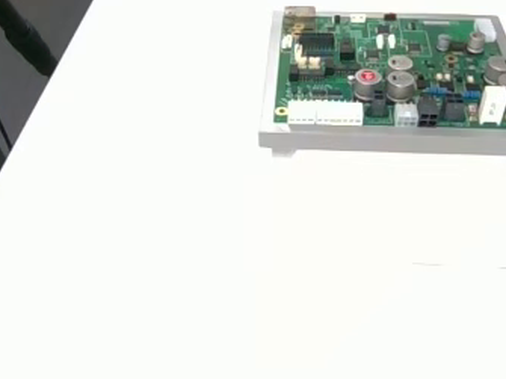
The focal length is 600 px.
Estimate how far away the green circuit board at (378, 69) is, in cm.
45.1
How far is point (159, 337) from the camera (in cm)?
46.1
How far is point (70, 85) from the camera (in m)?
0.690
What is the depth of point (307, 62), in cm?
45.5
